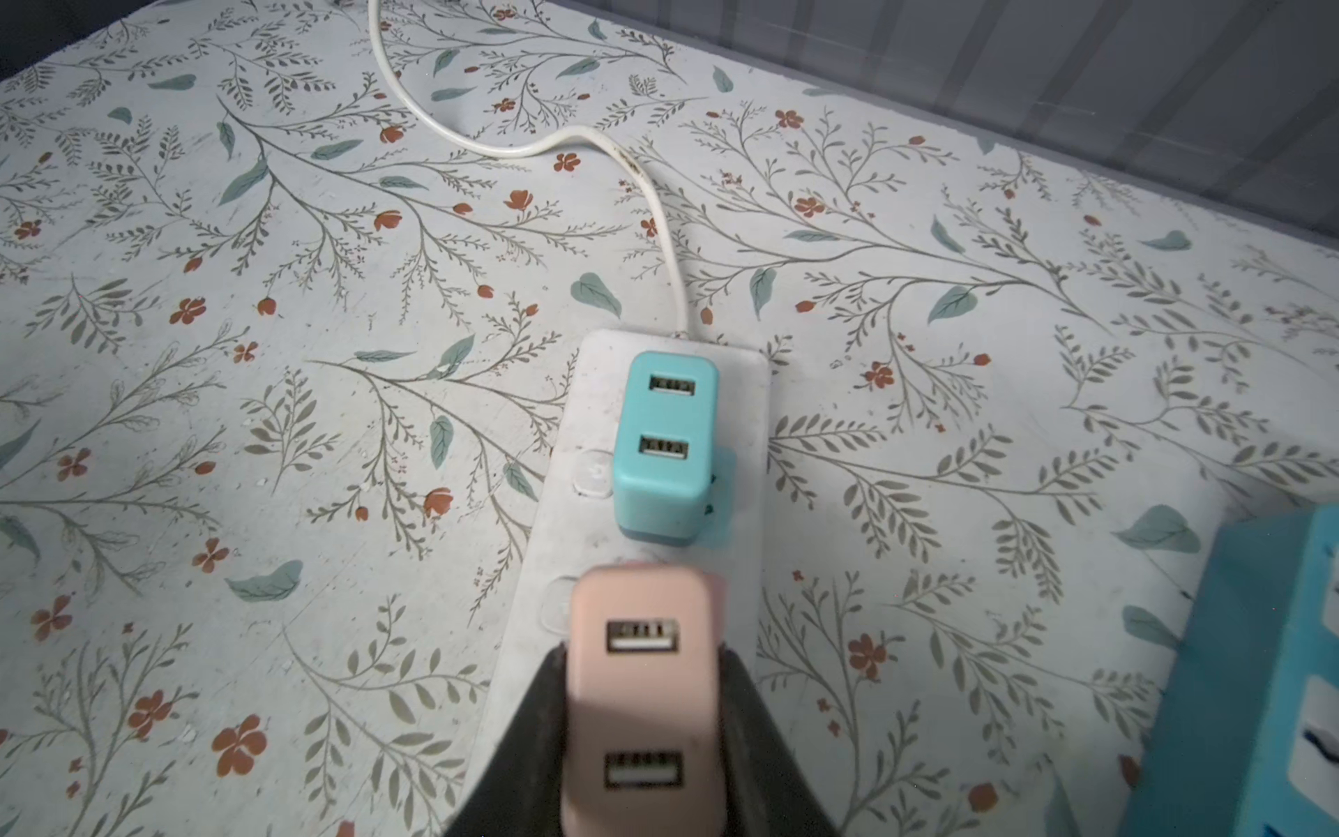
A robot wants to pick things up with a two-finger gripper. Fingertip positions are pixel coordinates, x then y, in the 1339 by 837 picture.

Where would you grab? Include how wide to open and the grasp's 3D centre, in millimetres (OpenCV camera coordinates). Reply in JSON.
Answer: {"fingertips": [[588, 230], [661, 177]], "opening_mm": 55, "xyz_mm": [-10, -105, 258]}

